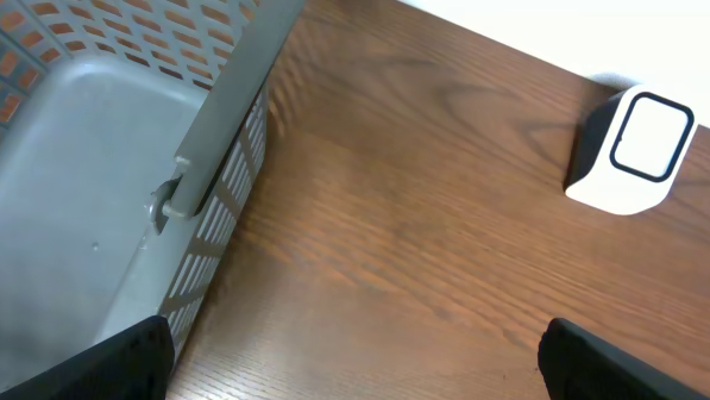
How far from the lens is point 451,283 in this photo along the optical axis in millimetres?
428

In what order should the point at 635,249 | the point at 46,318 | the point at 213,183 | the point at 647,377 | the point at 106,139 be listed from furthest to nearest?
the point at 635,249
the point at 106,139
the point at 46,318
the point at 213,183
the point at 647,377

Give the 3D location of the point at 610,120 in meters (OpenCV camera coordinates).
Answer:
(0.274, -0.085, 0.411)

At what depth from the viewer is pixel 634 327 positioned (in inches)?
17.36

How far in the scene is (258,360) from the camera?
1.280ft

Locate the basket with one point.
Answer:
[90, 144]

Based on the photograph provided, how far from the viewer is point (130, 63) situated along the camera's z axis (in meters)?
0.401

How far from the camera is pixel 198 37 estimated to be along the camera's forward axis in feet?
1.041

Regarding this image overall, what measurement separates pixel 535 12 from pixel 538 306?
1.091 ft

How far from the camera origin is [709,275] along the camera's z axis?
465 millimetres

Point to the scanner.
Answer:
(630, 151)

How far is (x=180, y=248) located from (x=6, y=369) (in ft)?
1.134

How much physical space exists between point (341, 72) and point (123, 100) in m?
0.243

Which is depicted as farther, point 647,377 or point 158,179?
point 158,179

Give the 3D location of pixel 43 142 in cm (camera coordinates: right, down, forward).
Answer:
(-31.6, -5.8, 38.7)

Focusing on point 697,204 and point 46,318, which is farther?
point 697,204

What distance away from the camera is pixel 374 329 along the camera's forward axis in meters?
0.409

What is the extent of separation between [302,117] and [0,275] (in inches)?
13.10

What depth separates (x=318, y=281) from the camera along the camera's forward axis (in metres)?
0.413
